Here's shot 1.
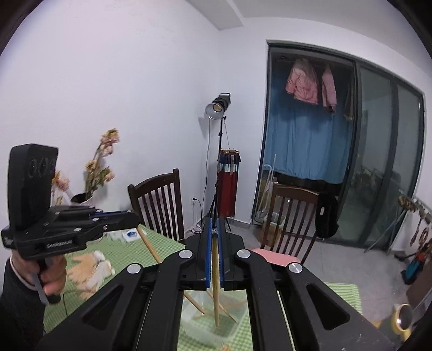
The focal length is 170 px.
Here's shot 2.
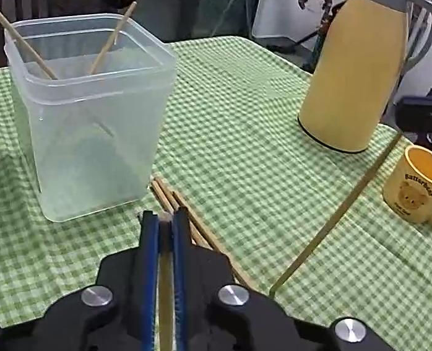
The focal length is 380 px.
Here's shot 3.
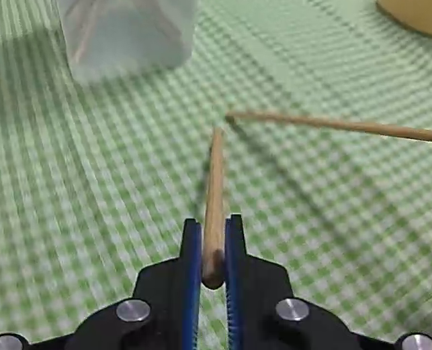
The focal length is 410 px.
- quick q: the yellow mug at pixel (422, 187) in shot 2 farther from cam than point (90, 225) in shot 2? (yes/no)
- yes
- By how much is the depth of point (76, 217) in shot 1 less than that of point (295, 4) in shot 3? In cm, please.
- 42 cm
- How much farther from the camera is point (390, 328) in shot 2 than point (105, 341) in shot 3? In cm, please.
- 30 cm
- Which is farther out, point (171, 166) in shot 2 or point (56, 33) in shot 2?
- point (171, 166) in shot 2
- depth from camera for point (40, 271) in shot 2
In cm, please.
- 33 cm
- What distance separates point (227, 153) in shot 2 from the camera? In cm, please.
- 54 cm
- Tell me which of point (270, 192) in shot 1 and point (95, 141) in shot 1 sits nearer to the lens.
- point (95, 141) in shot 1
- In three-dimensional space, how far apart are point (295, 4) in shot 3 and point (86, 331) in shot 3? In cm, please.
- 53 cm
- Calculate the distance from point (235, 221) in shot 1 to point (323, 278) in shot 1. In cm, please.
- 131 cm
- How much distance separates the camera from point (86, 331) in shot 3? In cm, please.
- 8 cm
